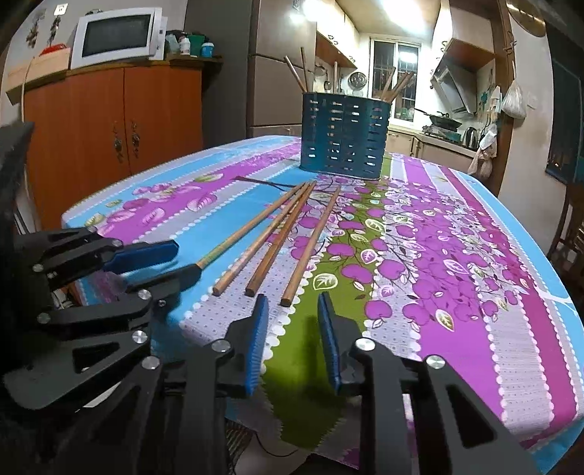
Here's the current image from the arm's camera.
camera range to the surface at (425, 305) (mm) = 142
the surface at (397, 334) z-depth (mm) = 123
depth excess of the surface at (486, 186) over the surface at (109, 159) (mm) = 534
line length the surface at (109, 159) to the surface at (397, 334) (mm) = 970
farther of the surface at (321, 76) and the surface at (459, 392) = surface at (321, 76)
